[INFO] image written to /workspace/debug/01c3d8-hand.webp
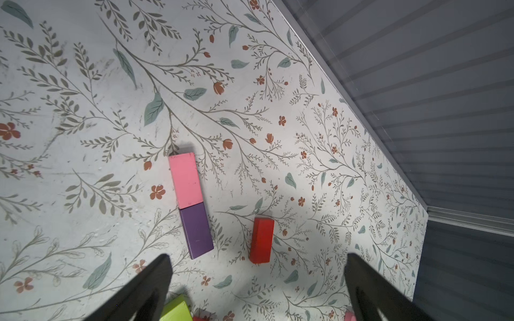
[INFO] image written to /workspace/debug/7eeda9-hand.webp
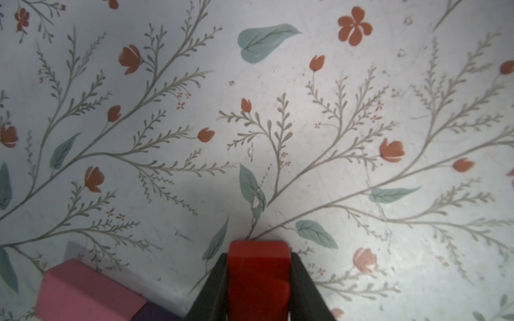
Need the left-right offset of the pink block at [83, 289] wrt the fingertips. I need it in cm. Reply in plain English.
10.0 centimetres to the left.
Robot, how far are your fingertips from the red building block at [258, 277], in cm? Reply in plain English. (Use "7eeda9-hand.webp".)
The fingertips are 1.3 centimetres from the red building block at [258, 277].
